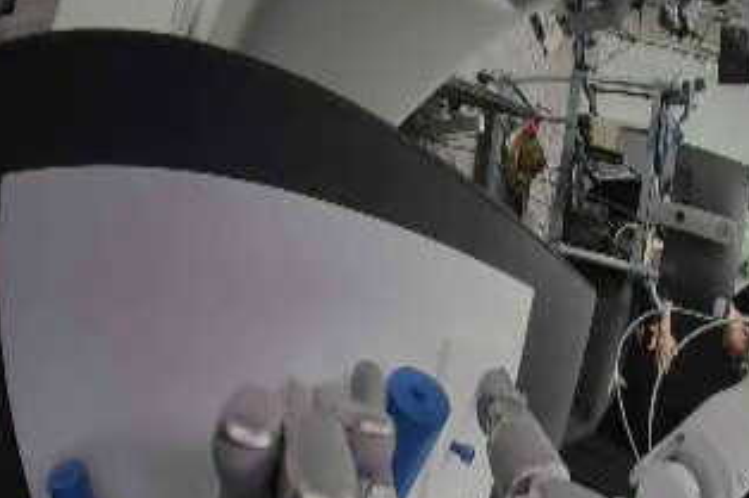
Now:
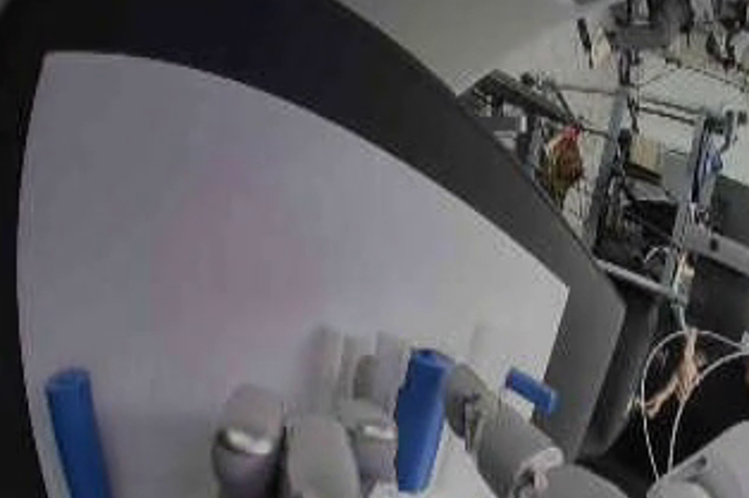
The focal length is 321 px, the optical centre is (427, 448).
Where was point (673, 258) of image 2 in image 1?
[641, 235]
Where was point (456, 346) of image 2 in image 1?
[428, 364]
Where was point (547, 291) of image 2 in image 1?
[514, 298]
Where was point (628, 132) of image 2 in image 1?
[586, 116]
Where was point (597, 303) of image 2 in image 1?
[566, 298]
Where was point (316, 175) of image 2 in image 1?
[280, 242]
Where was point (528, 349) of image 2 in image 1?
[500, 355]
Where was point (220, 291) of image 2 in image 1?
[204, 368]
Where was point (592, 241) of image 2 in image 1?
[559, 229]
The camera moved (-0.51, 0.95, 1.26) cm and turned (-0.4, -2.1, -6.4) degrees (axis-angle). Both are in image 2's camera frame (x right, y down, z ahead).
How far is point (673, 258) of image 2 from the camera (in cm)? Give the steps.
Match in image 1: (641, 235)
Lens distortion: too large to triangulate
Depth: about 89.5 cm
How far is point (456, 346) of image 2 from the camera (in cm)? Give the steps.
Match in image 1: (428, 364)
Lens distortion: too large to triangulate
Depth: about 19.9 cm
